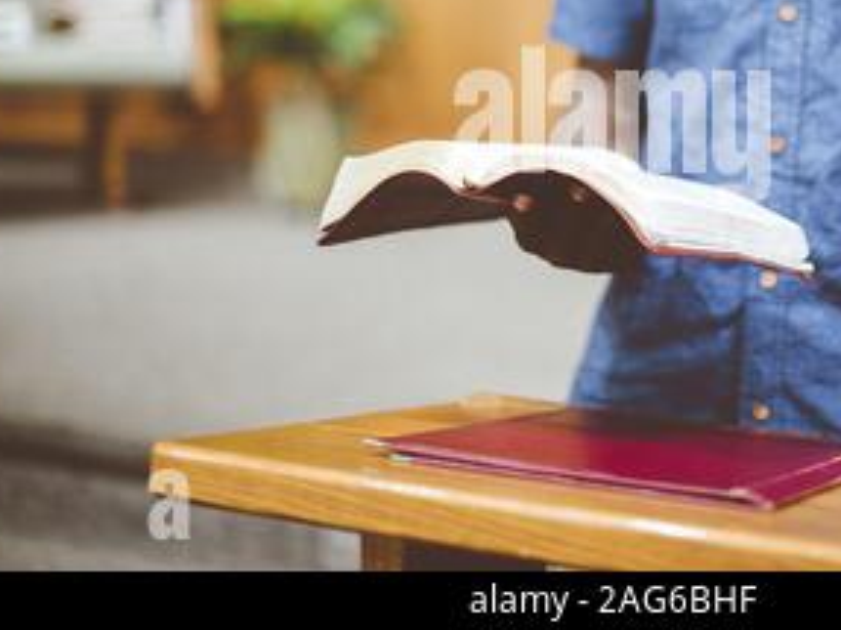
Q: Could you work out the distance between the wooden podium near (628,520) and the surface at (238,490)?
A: Close to 27 cm.
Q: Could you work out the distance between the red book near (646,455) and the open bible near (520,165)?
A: Close to 19 cm.
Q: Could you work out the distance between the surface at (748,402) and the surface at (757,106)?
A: Close to 22 cm.
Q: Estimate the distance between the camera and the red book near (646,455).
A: The red book near (646,455) sits about 162 cm away.
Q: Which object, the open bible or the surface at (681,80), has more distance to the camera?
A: I'd go with the surface at (681,80).
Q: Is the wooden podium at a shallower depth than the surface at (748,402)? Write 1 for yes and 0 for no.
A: 1
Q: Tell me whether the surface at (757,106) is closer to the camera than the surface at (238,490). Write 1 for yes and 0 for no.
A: 0
